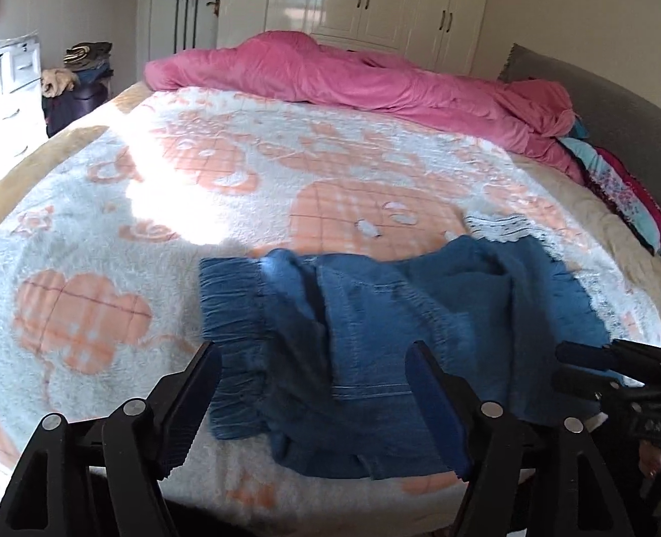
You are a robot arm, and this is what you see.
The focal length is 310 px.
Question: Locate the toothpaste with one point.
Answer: The camera can't see the toothpaste from here.

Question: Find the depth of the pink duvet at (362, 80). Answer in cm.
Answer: The camera is 78.5 centimetres from the pink duvet at (362, 80).

